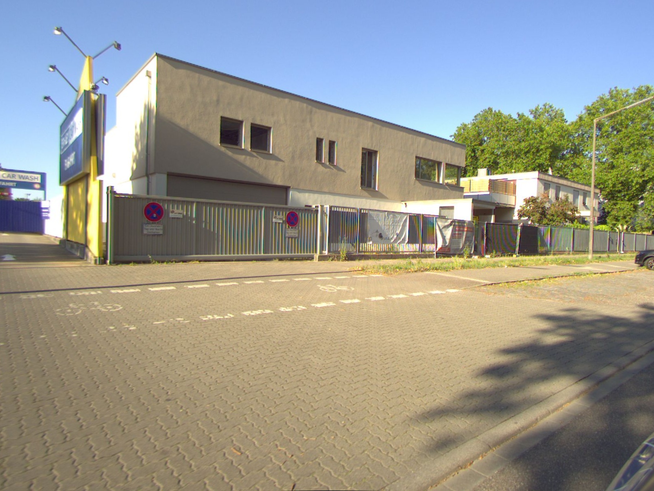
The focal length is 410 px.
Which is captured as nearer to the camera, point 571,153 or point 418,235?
point 418,235

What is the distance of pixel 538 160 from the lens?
53522 millimetres

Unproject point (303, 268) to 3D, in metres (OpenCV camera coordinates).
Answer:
(-0.71, 0.67, 12.51)

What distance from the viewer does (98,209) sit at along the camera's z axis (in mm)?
11284

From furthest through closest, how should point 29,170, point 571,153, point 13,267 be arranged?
1. point 571,153
2. point 29,170
3. point 13,267

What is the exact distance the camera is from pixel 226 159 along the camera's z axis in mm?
18246

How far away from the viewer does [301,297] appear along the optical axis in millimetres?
7991

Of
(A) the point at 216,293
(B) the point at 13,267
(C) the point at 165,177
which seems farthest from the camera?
(C) the point at 165,177

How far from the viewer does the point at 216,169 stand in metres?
18.0

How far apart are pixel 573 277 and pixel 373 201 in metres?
12.2

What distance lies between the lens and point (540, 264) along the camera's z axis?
58.4 ft

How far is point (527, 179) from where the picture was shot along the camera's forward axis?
127 feet

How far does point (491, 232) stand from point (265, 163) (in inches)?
525

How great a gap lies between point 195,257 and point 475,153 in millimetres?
57231

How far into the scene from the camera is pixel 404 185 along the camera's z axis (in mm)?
25883

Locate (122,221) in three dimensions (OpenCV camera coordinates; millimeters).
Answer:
(-5912, -683, 11791)

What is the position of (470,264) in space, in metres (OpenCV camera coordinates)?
(5.40, 0.70, 15.20)

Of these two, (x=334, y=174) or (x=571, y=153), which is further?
(x=571, y=153)

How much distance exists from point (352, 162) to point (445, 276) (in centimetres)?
1239

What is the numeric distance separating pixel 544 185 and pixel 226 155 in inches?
1278

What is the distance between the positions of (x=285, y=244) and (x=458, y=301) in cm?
814

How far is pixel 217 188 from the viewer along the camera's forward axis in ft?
60.3
